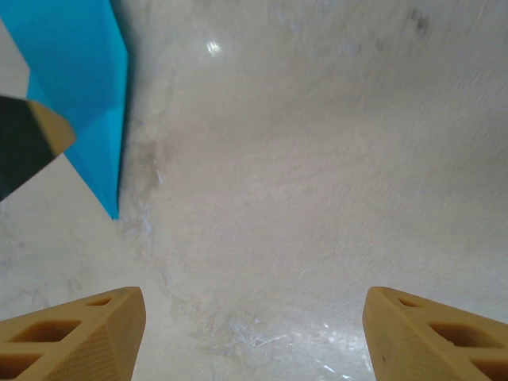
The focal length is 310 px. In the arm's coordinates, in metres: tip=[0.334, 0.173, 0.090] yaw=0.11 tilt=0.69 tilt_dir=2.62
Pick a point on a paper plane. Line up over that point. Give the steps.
Paper plane: pixel (79, 86)
Spot straight below the gripper: (341, 245)
Offset right in the picture ≈ -0.199 m
Offset up in the picture ≈ 0.100 m
Picture right, in the arm's axes = (cos(yaw), sin(yaw)) = (cos(0.11), sin(0.11)) = (0.994, 0.110)
Picture up, in the arm's axes = (-sin(yaw), cos(yaw)) = (-0.110, 0.994)
Move = offset right × picture right + offset up × picture up = -0.199 × (0.994, 0.110) + 0.100 × (-0.110, 0.994) = (-0.209, 0.078) m
Goal = tip + move = (0.334, 0.173) + (-0.209, 0.078) = (0.125, 0.251) m
Distance to move = √((-0.209)² + 0.078²) = 0.223 m
Lined up before moving (within 0.02 m)? 0.223 ≥ 0.02, so no
